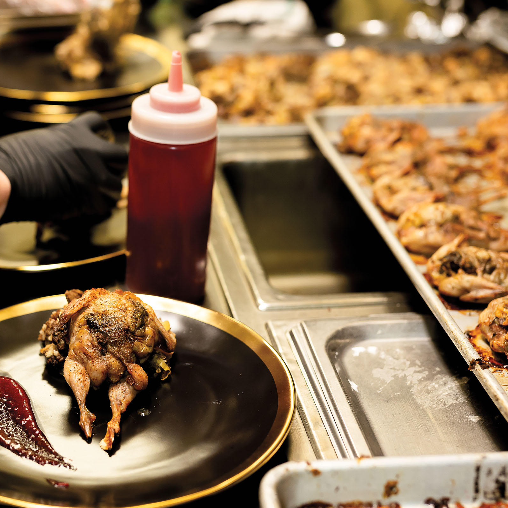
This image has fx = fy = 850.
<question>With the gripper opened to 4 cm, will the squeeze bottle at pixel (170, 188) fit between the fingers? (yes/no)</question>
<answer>no</answer>
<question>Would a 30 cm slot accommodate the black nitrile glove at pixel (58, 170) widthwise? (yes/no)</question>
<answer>yes</answer>
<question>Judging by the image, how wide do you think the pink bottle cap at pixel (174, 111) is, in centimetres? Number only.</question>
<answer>7.2</answer>
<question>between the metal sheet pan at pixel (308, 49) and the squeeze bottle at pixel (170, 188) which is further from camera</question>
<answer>metal sheet pan</answer>
